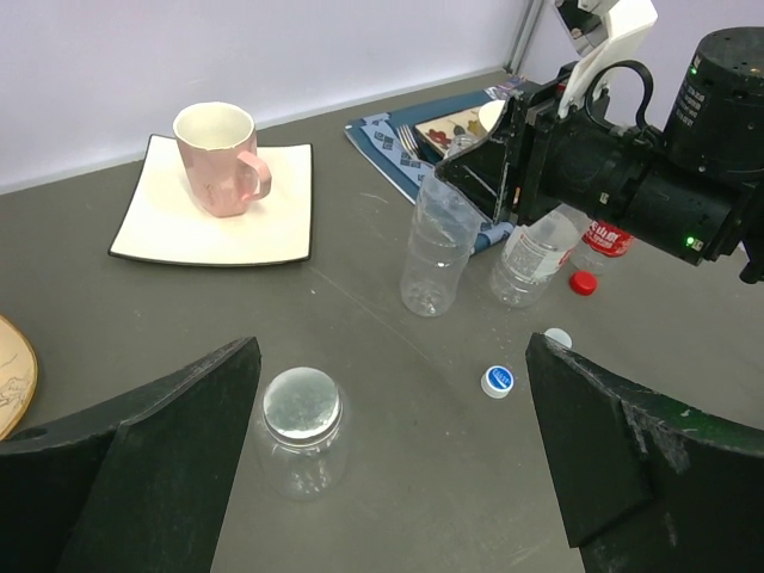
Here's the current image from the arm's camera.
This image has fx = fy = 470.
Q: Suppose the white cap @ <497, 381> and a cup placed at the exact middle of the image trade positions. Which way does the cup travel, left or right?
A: right
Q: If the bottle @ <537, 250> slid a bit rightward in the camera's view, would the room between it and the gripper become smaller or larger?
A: larger
